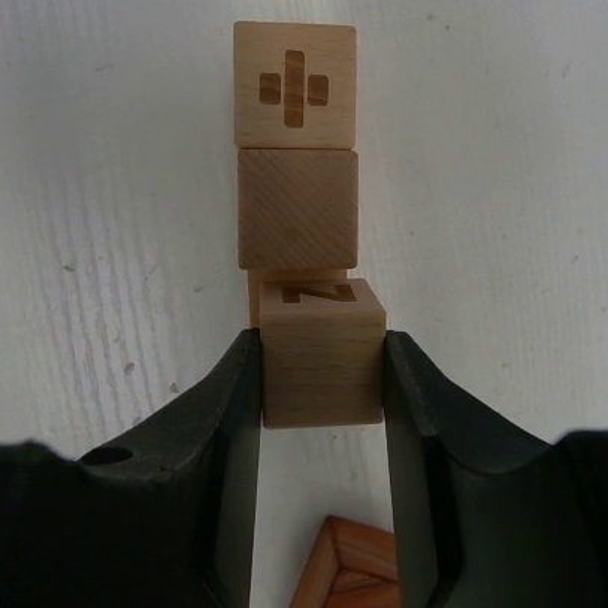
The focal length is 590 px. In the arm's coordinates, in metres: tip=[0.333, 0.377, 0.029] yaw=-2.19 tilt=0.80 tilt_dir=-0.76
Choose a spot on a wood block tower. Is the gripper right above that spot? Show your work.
Wood block tower: pixel (320, 320)
Spot straight below the gripper: (329, 329)
Error right in the picture ≈ -0.004 m
Error up in the picture ≈ 0.006 m
Picture right, in the arm's axes = (cos(yaw), sin(yaw)) = (cos(-2.19), sin(-2.19)) = (-0.580, -0.814)
Picture up, in the arm's axes = (-sin(yaw), cos(yaw)) = (0.814, -0.580)
Move = error right × picture right + error up × picture up = -0.004 × (-0.580, -0.814) + 0.006 × (0.814, -0.580) = (0.007, 0.000) m
Target = tip + move = (0.333, 0.377) + (0.007, 0.000) = (0.340, 0.377) m
Length of the move = √(0.007² + 0.000²) = 0.007 m
Lined up (within 0.02 m)? 0.007 < 0.02, so yes
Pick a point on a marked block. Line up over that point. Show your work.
Marked block: pixel (295, 69)
Spot straight below the gripper: (329, 329)
Error right in the picture ≈ -0.009 m
Error up in the picture ≈ 0.064 m
Picture right, in the arm's axes = (cos(yaw), sin(yaw)) = (cos(-2.19), sin(-2.19)) = (-0.580, -0.814)
Picture up, in the arm's axes = (-sin(yaw), cos(yaw)) = (0.814, -0.580)
Move = error right × picture right + error up × picture up = -0.009 × (-0.580, -0.814) + 0.064 × (0.814, -0.580) = (0.057, -0.030) m
Target = tip + move = (0.333, 0.377) + (0.057, -0.030) = (0.390, 0.347) m
Length of the move = √(0.057² + (-0.030)²) = 0.064 m
Lined up already (within 0.02 m)? 0.064 ≥ 0.02, so no
